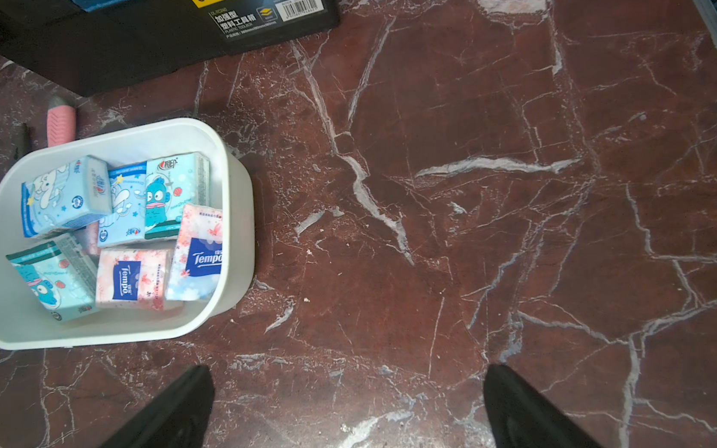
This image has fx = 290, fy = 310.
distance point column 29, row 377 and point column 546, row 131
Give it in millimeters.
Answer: 559 millimeters.
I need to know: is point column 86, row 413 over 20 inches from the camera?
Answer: No.
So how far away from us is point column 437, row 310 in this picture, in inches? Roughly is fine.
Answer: 10 inches.
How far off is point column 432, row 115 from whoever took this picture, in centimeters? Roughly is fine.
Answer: 27 centimeters.
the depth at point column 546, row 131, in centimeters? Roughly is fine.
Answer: 25 centimeters.
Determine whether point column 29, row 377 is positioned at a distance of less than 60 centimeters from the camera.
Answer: Yes.
